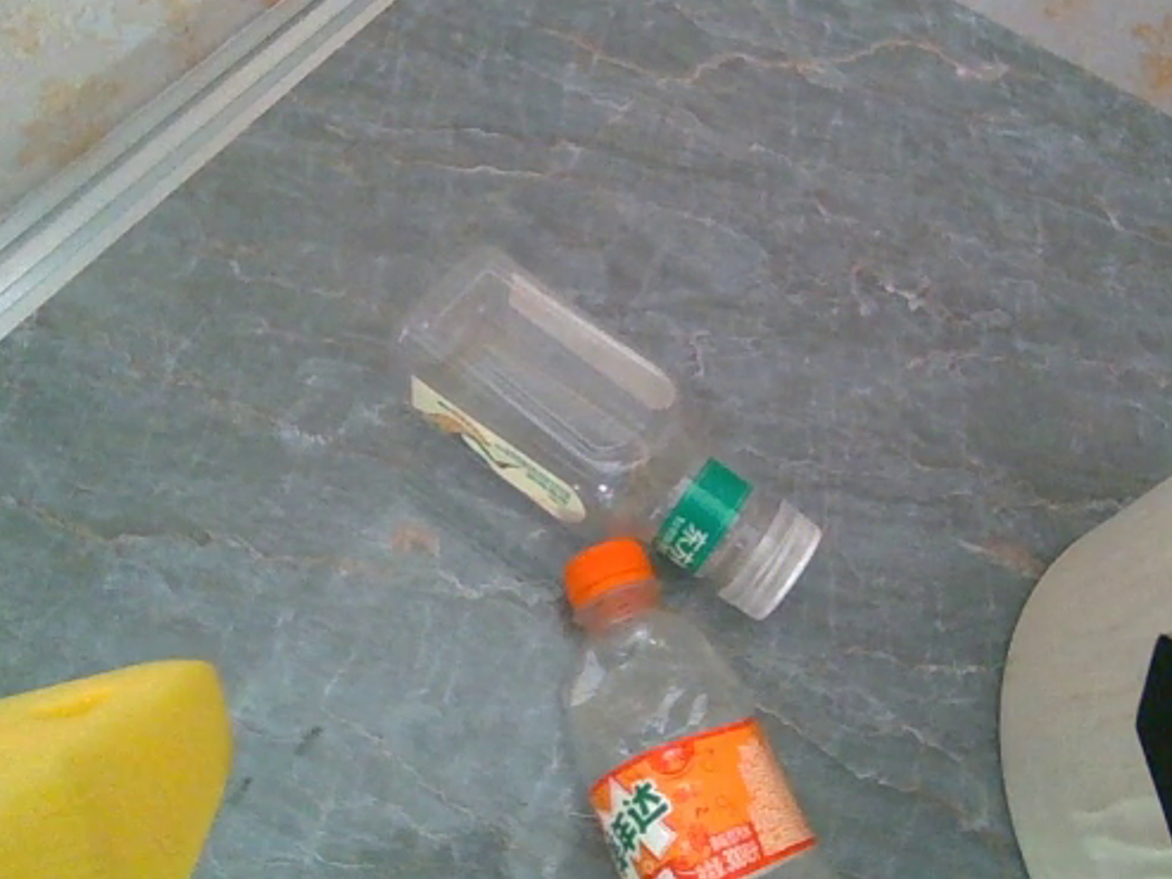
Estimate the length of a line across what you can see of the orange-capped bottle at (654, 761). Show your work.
Actual size ≈ 5.5 cm
Edges: (590, 794), (753, 711)
Size in the image = √((753 − 590)² + (794 − 711)²) = 183 px
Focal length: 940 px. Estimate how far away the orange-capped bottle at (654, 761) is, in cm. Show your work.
Distance from the camera = focal length × actual size ÷ size in the image = 940 × 5.5 ÷ 183 = 28.3 cm
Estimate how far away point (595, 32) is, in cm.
48.2
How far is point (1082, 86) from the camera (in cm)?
53.7
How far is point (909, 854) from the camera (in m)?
0.321
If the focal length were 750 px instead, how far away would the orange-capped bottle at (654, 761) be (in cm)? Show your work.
Distance from the camera = focal length × actual size ÷ size in the image = 750 × 5.5 ÷ 183 = 22.5 cm
